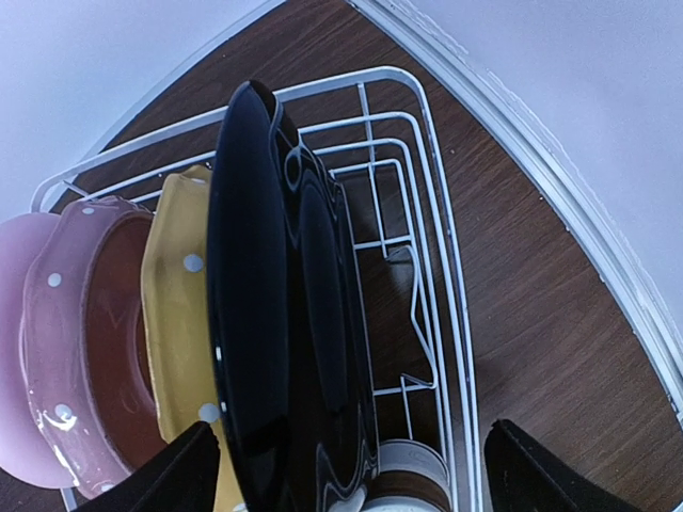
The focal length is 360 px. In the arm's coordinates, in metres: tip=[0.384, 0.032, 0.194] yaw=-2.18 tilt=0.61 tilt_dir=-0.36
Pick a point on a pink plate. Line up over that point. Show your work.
Pink plate: pixel (91, 400)
Where the gripper would land: (393, 363)
Gap right in the image ≈ -0.104 m
Gap up in the image ≈ 0.002 m
Image right, in the arm's axes = (cos(yaw), sin(yaw)) = (cos(-2.18), sin(-2.18)) = (-0.572, -0.820)
Image up, in the arm's axes = (-sin(yaw), cos(yaw)) = (0.820, -0.572)
Move = gap right × image right + gap up × image up = -0.104 × (-0.572, -0.820) + 0.002 × (0.820, -0.572) = (0.061, 0.084) m
Goal = tip + move = (0.384, 0.032) + (0.061, 0.084) = (0.445, 0.116) m
Length of the move = √(0.061² + 0.084²) = 0.104 m
Lined up before moving (within 0.02 m)? 0.104 ≥ 0.02, so no
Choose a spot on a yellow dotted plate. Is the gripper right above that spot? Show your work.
Yellow dotted plate: pixel (174, 287)
Where the gripper would land: (393, 363)
Gap right in the image ≈ -0.056 m
Gap up in the image ≈ 0.047 m
Image right, in the arm's axes = (cos(yaw), sin(yaw)) = (cos(-2.18), sin(-2.18)) = (-0.572, -0.820)
Image up, in the arm's axes = (-sin(yaw), cos(yaw)) = (0.820, -0.572)
Move = gap right × image right + gap up × image up = -0.056 × (-0.572, -0.820) + 0.047 × (0.820, -0.572) = (0.071, 0.019) m
Goal = tip + move = (0.384, 0.032) + (0.071, 0.019) = (0.455, 0.051) m
Length of the move = √(0.071² + 0.019²) = 0.073 m
Lined up (within 0.02 m)? 0.073 ≥ 0.02, so no
